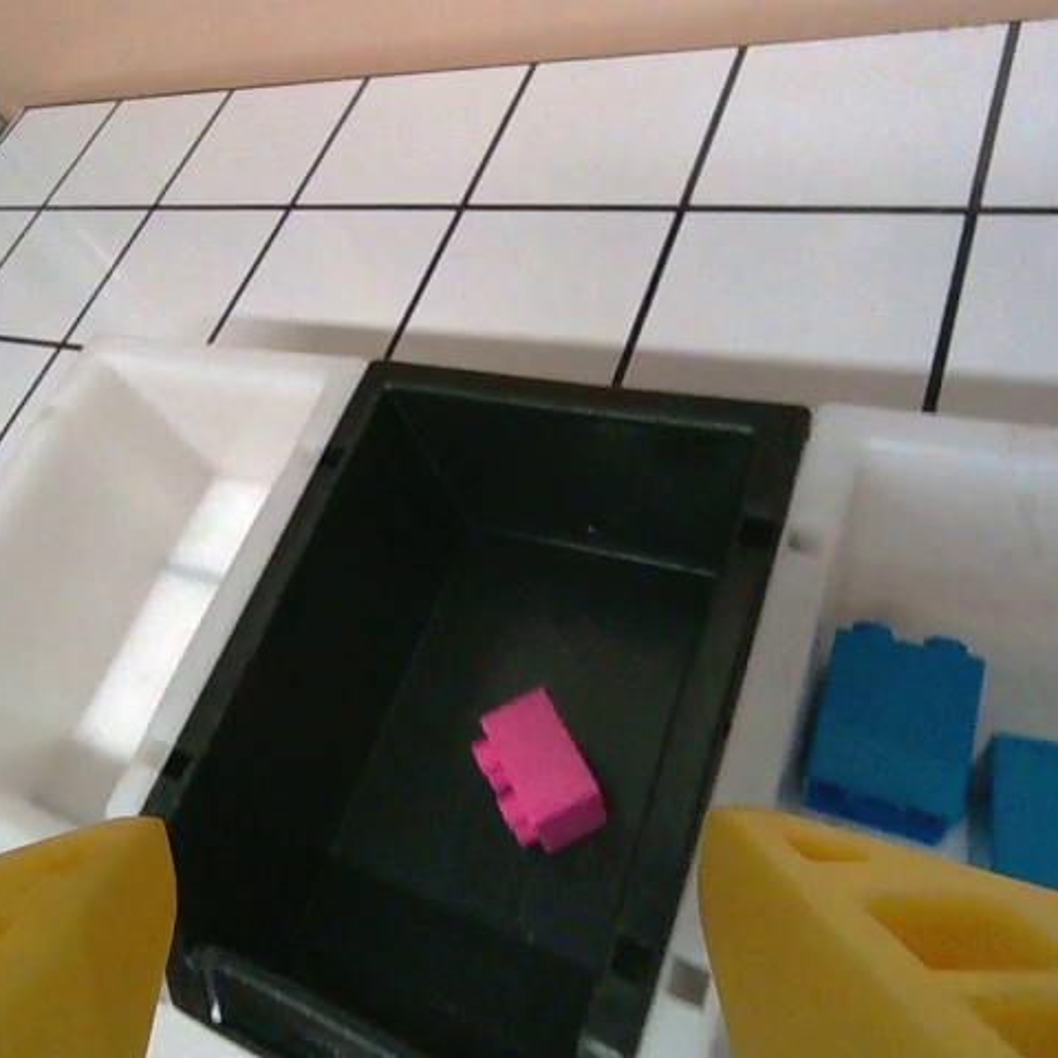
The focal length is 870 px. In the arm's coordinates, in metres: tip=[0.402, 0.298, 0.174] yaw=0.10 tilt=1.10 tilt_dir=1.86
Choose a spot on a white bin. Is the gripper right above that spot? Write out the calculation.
White bin: pixel (942, 474)
Where the gripper would land: (588, 968)
Error right in the picture: about 0.085 m
Error up in the picture: about 0.090 m
Picture right, in the arm's axes = (cos(yaw), sin(yaw)) = (cos(0.10), sin(0.10)) = (0.995, 0.100)
Picture up, in the arm's axes = (-sin(yaw), cos(yaw)) = (-0.100, 0.995)
Move = error right * picture right + error up * picture up = 0.085 * (0.995, 0.100) + 0.090 * (-0.100, 0.995) = (0.076, 0.098) m
Goal = tip + move = (0.402, 0.298) + (0.076, 0.098) = (0.478, 0.396) m
Length of the move = sqrt(0.076^2 + 0.098^2) = 0.124 m
Lined up (within 0.02 m)? 0.124 >= 0.02, so no
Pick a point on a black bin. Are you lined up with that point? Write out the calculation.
Black bin: pixel (589, 508)
Where the gripper would land: (588, 968)
Error right in the picture: about 0.007 m
Error up in the picture: about 0.130 m
Picture right, in the arm's axes = (cos(yaw), sin(yaw)) = (cos(0.10), sin(0.10)) = (0.995, 0.100)
Picture up, in the arm's axes = (-sin(yaw), cos(yaw)) = (-0.100, 0.995)
Move = error right * picture right + error up * picture up = 0.007 * (0.995, 0.100) + 0.130 * (-0.100, 0.995) = (-0.006, 0.130) m
Goal = tip + move = (0.402, 0.298) + (-0.006, 0.130) = (0.396, 0.428) m
Length of the move = sqrt((-0.006)^2 + 0.130^2) = 0.130 m
Lined up (within 0.02 m)? 0.130 >= 0.02, so no
